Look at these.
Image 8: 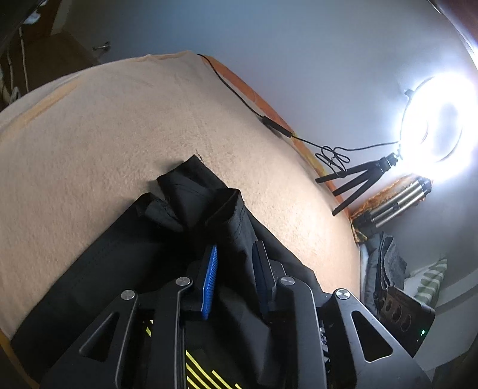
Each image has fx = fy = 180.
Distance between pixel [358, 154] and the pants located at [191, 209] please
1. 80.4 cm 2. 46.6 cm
2.
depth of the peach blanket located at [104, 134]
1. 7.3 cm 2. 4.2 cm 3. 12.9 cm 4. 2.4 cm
3.
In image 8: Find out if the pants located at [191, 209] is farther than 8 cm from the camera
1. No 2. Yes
2.
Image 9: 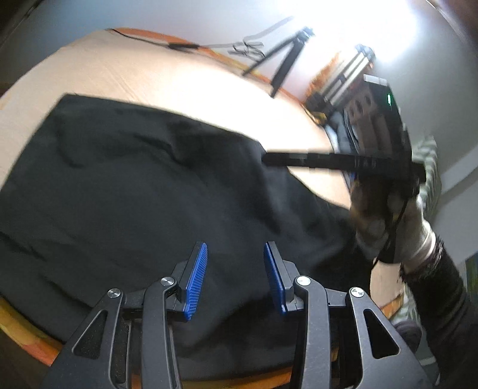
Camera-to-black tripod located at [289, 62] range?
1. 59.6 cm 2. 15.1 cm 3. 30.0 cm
3.
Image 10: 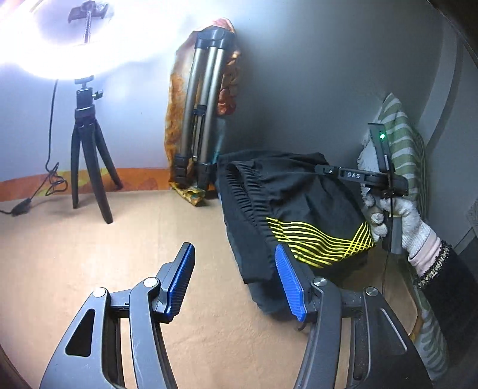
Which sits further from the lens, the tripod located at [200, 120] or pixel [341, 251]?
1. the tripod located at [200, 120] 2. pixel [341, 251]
1.
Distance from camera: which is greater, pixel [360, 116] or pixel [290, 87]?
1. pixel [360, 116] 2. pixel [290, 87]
1.
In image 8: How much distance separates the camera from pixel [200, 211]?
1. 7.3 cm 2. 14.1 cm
2.
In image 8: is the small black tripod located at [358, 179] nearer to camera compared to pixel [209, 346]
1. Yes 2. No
2.
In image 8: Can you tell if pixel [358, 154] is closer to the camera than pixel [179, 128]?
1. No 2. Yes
1.
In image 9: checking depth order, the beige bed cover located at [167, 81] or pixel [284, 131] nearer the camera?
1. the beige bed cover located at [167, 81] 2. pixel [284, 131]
1.
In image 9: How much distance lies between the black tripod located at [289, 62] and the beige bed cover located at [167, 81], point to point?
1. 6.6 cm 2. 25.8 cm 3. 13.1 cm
2.
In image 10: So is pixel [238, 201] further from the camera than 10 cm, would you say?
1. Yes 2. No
1.
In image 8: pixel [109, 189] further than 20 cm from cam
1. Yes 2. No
2.
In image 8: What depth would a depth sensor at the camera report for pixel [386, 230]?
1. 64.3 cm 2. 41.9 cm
2.
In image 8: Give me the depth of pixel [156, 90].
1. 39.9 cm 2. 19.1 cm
2.
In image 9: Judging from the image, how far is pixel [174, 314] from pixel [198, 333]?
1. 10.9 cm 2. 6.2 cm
2.
